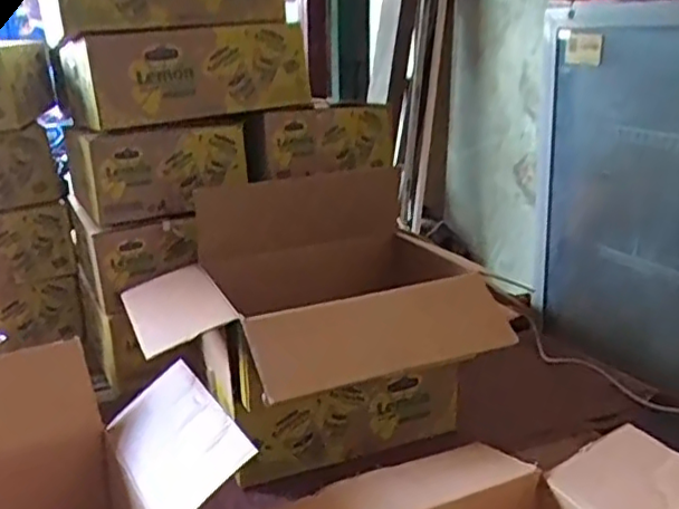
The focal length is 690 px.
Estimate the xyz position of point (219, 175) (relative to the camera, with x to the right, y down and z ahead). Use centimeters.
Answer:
(-18.9, -12.4, 108.7)

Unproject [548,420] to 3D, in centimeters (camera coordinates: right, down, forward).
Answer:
(33.4, 26.5, 110.2)

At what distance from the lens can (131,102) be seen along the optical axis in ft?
3.314

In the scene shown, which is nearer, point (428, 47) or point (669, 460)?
point (669, 460)

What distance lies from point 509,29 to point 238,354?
143.8 cm

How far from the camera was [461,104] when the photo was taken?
2192mm

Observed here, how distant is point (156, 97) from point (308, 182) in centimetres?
27.2

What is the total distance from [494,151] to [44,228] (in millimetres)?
1400

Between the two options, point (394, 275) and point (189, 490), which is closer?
point (189, 490)

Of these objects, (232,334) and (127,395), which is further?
(127,395)

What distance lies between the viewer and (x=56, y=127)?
1232 millimetres

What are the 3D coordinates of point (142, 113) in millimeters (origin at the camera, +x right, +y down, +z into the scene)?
(-292, -209, 1022)

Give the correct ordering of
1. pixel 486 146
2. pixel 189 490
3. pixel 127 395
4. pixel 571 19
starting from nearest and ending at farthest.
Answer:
pixel 189 490 → pixel 127 395 → pixel 571 19 → pixel 486 146

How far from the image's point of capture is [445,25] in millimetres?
2153

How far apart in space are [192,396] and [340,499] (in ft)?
0.665

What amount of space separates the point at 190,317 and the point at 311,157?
1.245 ft

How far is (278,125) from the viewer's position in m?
1.108

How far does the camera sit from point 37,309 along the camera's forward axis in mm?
1238

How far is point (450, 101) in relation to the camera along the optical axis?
2219mm

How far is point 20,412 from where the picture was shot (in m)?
0.807

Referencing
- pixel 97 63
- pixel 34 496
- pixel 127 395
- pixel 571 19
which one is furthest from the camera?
pixel 571 19

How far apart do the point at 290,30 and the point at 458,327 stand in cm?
53.3

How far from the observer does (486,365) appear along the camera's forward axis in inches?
43.15
